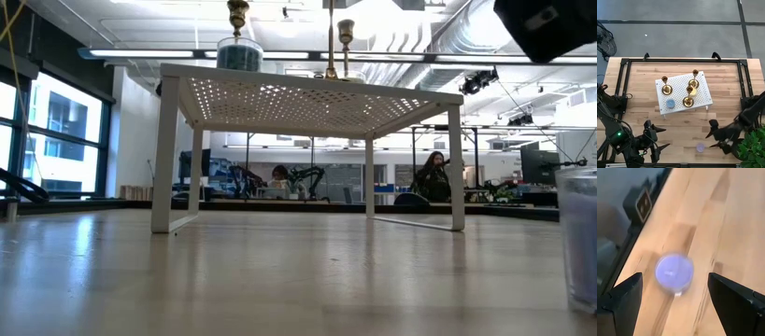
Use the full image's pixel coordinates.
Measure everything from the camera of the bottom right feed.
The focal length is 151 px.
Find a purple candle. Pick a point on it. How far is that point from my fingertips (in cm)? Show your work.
Where the fingertips would meet: pixel (678, 278), depth ~ 10.9 cm
Purple candle: pixel (673, 271), depth ~ 20.2 cm
Ahead = object depth - fingertip depth = 20.2 - 10.9 = 9.3 cm
Right of the fingertips ~ 0.3 cm
Down from the fingertips ~ 0.8 cm
Total distance = sqrt(ahead**2 + right**2 + down**2) = sqrt(9.3**2 + 0.3**2 + 0.8**2) = 9.3 cm
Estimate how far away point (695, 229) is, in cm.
27.0
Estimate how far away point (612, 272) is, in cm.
25.1
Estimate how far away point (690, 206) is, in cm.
29.6
